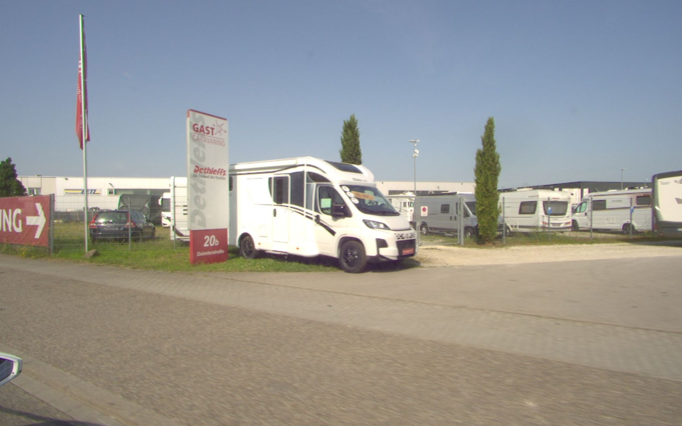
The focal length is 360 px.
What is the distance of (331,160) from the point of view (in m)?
9.85

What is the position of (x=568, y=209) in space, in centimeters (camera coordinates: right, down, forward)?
(1181, -16, 1875)

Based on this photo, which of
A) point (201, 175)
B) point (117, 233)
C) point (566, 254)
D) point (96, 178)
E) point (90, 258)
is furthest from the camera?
point (96, 178)

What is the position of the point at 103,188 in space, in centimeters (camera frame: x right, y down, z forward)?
(-4430, -438, 6766)

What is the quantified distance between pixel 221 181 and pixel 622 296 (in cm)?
941

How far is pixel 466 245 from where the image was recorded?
15471 millimetres

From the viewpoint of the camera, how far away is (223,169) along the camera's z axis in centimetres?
1043

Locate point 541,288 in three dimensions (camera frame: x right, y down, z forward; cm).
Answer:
(362, 131, 648)

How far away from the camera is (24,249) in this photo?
13109 millimetres

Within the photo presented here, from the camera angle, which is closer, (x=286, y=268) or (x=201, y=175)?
(x=286, y=268)

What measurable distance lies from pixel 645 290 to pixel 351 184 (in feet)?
20.1

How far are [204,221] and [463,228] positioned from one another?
11064 mm

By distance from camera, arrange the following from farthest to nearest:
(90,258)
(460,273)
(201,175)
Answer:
(90,258), (201,175), (460,273)

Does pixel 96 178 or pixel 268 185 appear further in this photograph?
pixel 96 178

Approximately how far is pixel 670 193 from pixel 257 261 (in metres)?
15.9

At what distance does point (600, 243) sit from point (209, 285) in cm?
1721

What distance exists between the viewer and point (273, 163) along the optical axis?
9.82 m

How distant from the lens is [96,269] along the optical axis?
935cm

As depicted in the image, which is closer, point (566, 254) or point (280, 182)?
point (280, 182)

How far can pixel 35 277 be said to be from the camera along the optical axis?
834 cm

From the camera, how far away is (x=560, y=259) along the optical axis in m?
10.7

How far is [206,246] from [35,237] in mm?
7944

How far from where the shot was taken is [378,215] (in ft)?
28.2
